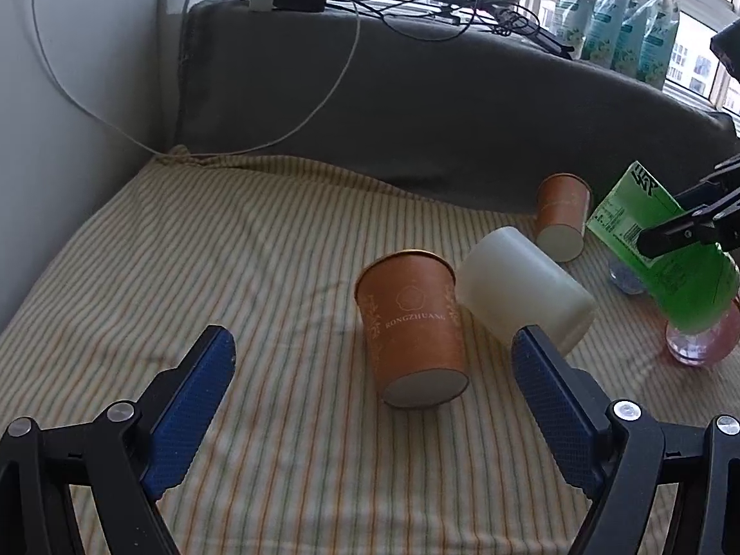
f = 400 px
Operator: The white plastic cup at pixel (x=511, y=286) is the destination. Which way should the striped cloth at pixel (x=314, y=492) be pushed: left or right?
Robot: right
Operator: does moving the striped cloth at pixel (x=314, y=492) to the white plastic cup at pixel (x=511, y=286) mean bringing it closer to the camera or farther from the camera?
Robot: farther
Operator: Quick check: is the orange paper cup at pixel (x=404, y=295) more than 1 inch wide?
Robot: yes
Operator: For reaching the white plastic cup at pixel (x=511, y=286), does the striped cloth at pixel (x=314, y=492) go up or down in the picture?
Robot: up
Operator: which way does the striped cloth at pixel (x=314, y=492) move in the image to get to the orange paper cup at pixel (x=404, y=295), up or down?
Robot: up
